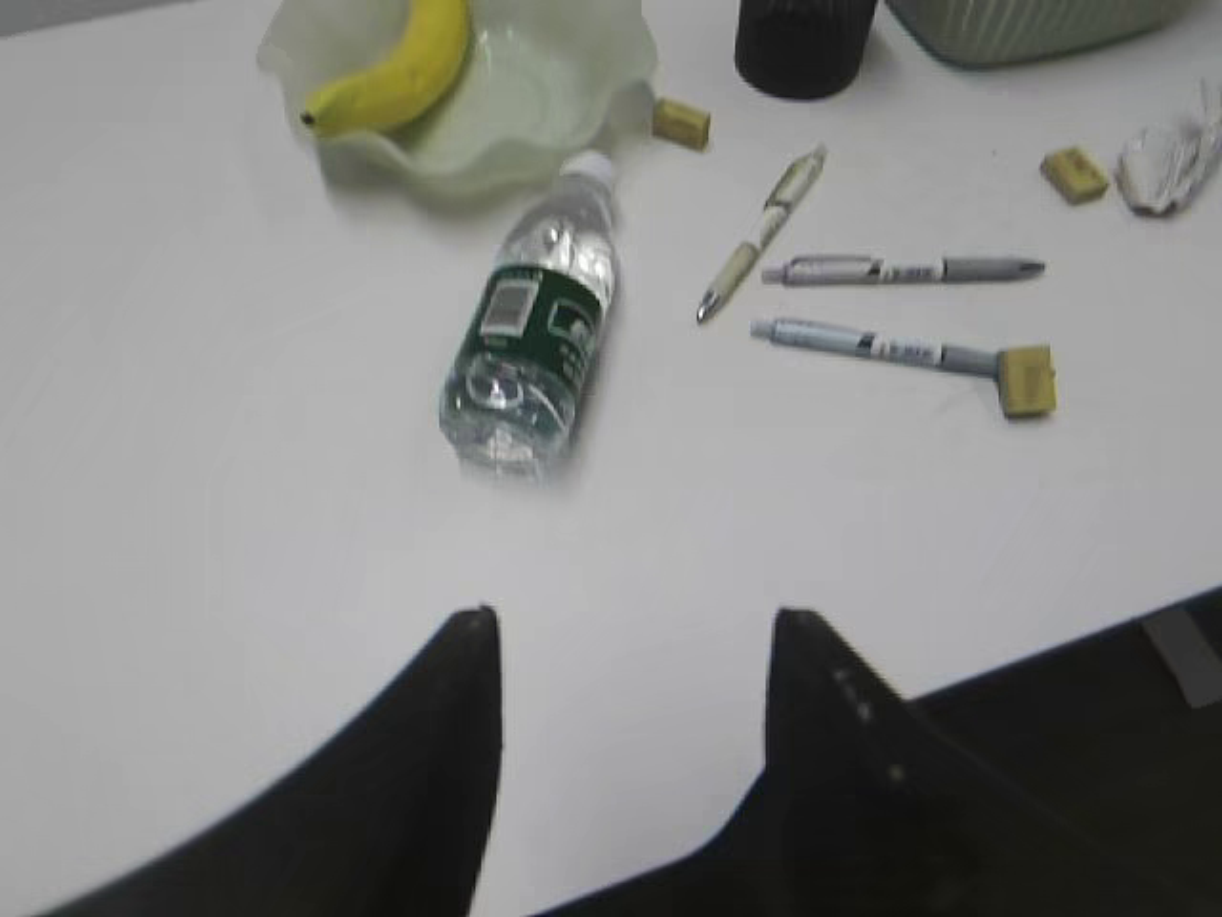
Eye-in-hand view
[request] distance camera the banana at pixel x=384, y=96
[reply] Approximately 50.5 centimetres.
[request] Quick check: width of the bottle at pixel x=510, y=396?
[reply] That'd be about 5.7 centimetres.
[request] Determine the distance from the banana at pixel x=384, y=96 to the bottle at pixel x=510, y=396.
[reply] About 21.0 centimetres, straight-line.
